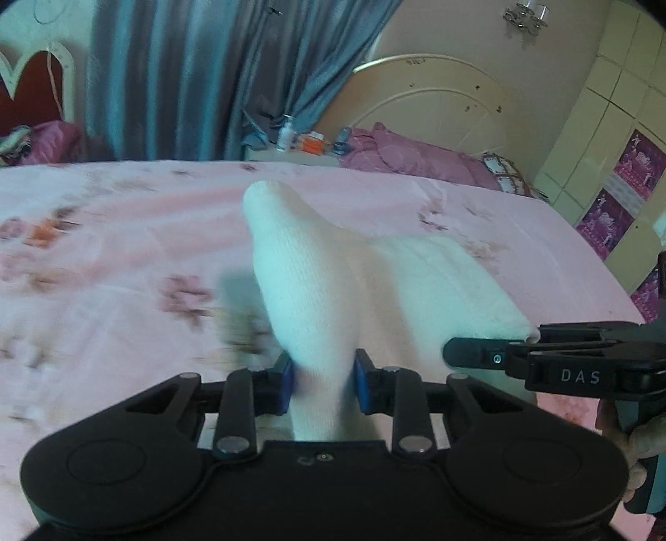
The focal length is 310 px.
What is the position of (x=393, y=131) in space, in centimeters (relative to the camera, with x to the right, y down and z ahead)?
(38.2, -85.9, 157.8)

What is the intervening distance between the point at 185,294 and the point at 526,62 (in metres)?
2.370

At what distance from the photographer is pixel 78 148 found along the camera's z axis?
1022 millimetres

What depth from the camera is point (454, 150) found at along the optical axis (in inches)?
69.68

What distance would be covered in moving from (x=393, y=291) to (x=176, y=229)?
241mm

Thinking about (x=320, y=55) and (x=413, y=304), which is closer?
(x=413, y=304)

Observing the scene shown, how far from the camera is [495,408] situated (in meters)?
0.078

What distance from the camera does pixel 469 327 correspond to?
0.192m

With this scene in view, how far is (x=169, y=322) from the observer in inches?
9.27

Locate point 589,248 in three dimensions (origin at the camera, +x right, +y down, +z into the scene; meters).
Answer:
(0.780, -0.102, 0.665)

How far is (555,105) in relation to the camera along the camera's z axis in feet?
5.417

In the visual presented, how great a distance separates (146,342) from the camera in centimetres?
21.5

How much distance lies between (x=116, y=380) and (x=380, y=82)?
1.652 meters

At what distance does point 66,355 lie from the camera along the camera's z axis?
18.1 cm

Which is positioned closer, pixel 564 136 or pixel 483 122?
pixel 483 122

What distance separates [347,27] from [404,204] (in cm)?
119.3

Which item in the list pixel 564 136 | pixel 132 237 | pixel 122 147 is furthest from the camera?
pixel 564 136

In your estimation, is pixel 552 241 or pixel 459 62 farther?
pixel 459 62

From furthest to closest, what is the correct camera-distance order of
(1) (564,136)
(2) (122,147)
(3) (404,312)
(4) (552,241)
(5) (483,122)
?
(1) (564,136), (5) (483,122), (2) (122,147), (4) (552,241), (3) (404,312)

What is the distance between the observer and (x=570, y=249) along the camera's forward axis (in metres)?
0.611

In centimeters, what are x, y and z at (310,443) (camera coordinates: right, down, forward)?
(-0.3, 3.6, 6.3)

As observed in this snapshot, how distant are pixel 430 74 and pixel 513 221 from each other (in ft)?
4.108

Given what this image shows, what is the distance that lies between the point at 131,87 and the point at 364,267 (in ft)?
4.652
